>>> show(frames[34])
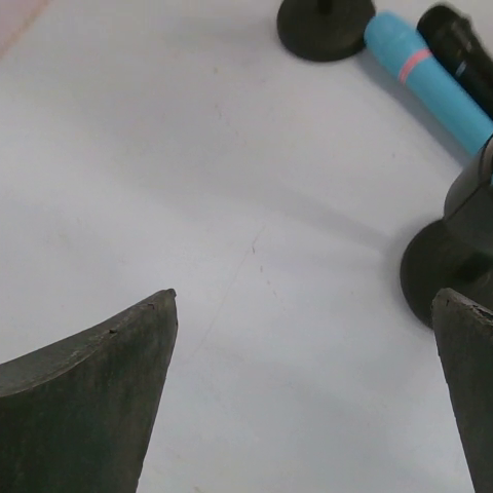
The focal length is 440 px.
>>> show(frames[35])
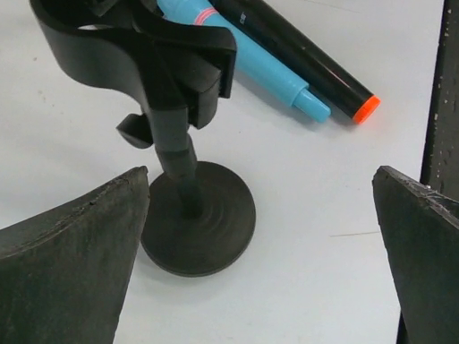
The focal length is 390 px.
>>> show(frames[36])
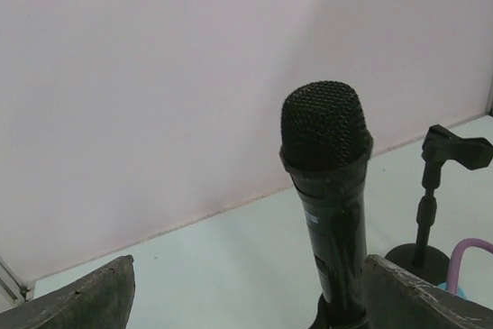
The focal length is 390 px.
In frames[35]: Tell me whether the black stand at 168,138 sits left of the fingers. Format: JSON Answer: {"answer": true}
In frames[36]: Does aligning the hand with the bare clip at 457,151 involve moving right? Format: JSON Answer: {"answer": true}
